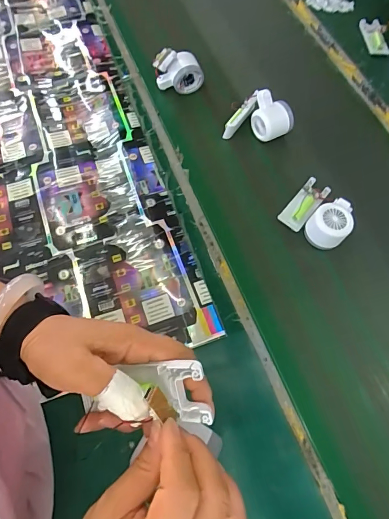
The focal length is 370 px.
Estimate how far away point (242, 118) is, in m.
0.657
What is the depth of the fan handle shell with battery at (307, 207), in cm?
61.7
